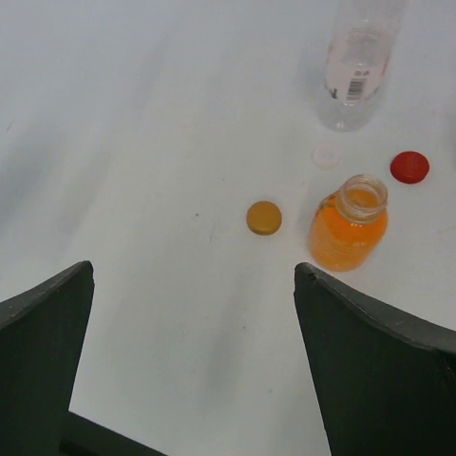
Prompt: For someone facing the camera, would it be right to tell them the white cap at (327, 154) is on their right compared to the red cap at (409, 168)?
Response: Yes

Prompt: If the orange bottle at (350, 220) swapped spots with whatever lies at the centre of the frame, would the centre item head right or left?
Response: Right

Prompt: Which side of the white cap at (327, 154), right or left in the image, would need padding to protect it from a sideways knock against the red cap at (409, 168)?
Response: Right

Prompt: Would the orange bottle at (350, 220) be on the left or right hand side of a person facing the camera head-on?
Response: Left

